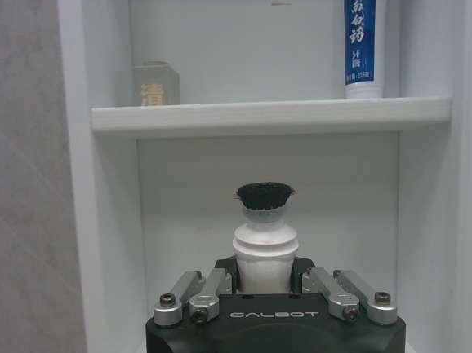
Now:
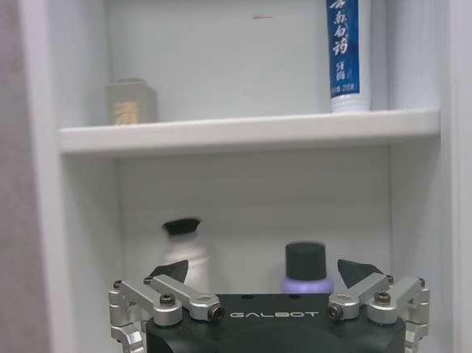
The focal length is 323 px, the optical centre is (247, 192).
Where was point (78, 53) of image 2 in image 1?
[106, 36]
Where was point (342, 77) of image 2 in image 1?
[357, 65]
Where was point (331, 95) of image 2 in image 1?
[346, 82]
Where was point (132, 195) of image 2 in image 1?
[152, 175]
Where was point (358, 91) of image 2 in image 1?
[372, 79]
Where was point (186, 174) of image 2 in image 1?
[204, 156]
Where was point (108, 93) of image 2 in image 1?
[134, 75]
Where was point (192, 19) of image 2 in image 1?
[212, 4]
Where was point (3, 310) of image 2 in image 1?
[27, 282]
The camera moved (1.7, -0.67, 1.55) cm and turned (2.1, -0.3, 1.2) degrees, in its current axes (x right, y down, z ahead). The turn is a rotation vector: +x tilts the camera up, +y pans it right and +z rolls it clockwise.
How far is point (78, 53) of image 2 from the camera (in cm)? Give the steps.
Same point in image 1: (106, 36)
Lens distortion: small
Without the rotation = (106, 36) rotated by (-2.1, 0.3, -1.2) degrees = (107, 54)
Disparity in x = 107 - 78 = 29 px
Pixels from centre = 107 - 247 = -140 px
Depth = (focal length * move right - pixels from centre * move ahead) / disparity = (323 * 1.7 - (-140) * 1.55) / 29 = (549.1 - (-217)) / 29 = 766.1 / 29 = 26.4 cm
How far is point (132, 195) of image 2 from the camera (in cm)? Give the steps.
Same point in image 1: (152, 175)
Lens distortion: small
Without the rotation = (152, 175) rotated by (-2.1, 0.3, -1.2) degrees = (154, 189)
Disparity in x = 154 - 132 = 22 px
Pixels from centre = 154 - 247 = -93 px
Depth = (focal length * move right - pixels from centre * move ahead) / disparity = (323 * 1.7 - (-93) * 1.55) / 22 = (549.1 - (-144.15)) / 22 = 693.25 / 22 = 31.5 cm
